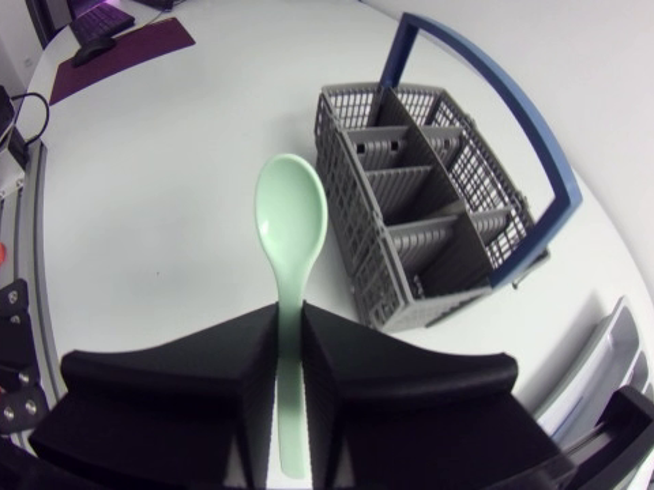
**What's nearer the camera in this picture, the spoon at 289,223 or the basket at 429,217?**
The spoon is closer.

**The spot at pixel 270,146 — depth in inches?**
Roughly 15.1 inches from the viewpoint.

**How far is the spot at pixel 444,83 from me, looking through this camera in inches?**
Somewhere near 20.9 inches.

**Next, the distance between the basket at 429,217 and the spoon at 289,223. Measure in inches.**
Around 6.9 inches.

